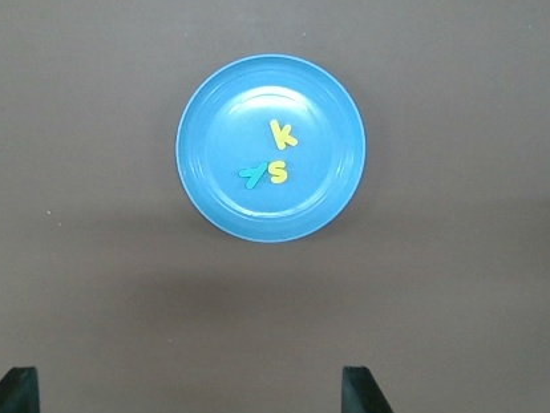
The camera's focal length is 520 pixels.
how far away is the spot at (520, 181) from the camera in this shot
Answer in cm.
Answer:
Roughly 59.0 cm.
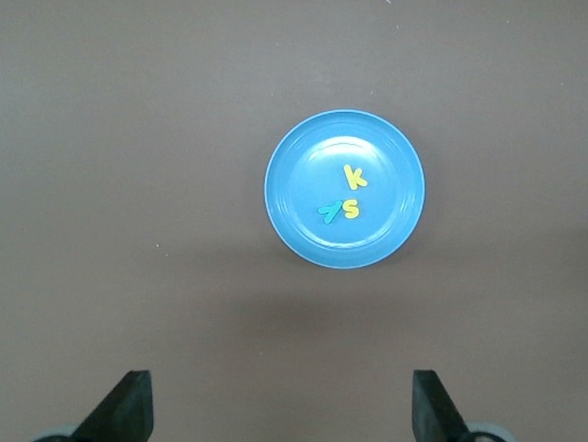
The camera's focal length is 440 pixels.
how far away is the spot at (321, 40) from the camera in this shot
Answer in cm.
Answer:
Roughly 54.6 cm.
